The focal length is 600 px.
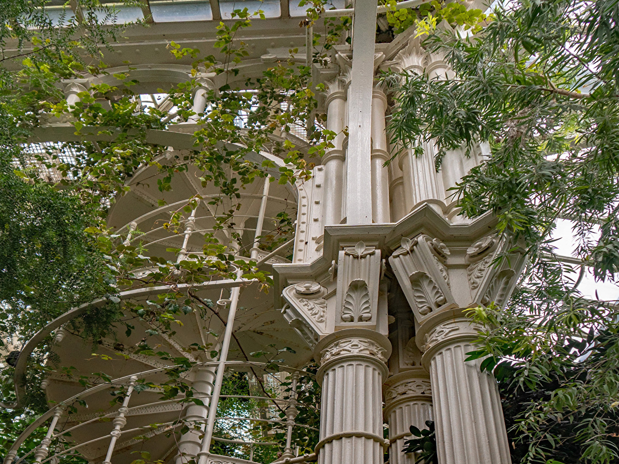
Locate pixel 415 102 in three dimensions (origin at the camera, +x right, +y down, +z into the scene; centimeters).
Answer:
(70, -85, 396)

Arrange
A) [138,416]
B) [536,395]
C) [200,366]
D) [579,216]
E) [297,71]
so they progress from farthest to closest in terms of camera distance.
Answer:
[297,71] → [138,416] → [200,366] → [536,395] → [579,216]

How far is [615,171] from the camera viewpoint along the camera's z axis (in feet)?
10.0

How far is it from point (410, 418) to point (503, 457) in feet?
4.86

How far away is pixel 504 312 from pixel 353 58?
258 centimetres

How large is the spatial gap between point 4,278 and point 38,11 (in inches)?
105

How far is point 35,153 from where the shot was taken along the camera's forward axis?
8.50 metres

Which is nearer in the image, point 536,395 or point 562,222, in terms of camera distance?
point 536,395

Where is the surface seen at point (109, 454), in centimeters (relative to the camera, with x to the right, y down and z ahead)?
(-153, 170, 455)

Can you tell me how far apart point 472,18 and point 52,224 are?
4.28 meters

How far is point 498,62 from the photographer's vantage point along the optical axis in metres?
3.61

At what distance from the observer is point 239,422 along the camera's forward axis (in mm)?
7992

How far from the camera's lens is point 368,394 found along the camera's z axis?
13.2ft

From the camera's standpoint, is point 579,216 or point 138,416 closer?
point 579,216

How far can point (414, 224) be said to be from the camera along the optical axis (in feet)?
15.1

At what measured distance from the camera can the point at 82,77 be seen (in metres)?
9.35

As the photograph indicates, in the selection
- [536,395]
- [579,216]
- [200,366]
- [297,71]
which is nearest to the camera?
[579,216]

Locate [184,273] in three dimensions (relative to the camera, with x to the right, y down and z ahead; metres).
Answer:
(-1.22, 0.41, 5.84)

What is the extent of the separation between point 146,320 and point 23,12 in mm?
2936

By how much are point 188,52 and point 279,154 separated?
1.73 meters

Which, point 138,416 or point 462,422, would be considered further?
point 138,416

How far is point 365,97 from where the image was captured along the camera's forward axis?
5297 millimetres

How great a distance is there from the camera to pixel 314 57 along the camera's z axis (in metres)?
7.57
